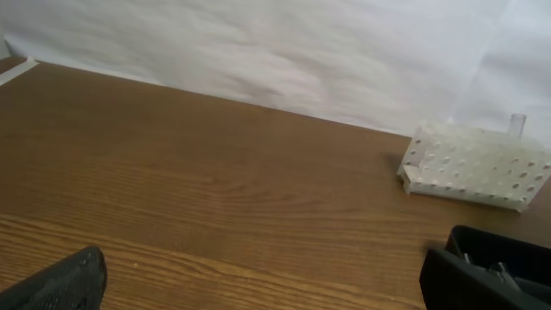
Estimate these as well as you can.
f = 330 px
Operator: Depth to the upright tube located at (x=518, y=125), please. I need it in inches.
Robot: 20.2 inches
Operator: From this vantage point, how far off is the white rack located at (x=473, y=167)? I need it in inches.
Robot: 17.9 inches
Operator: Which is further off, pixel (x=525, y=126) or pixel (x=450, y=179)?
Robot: pixel (x=525, y=126)
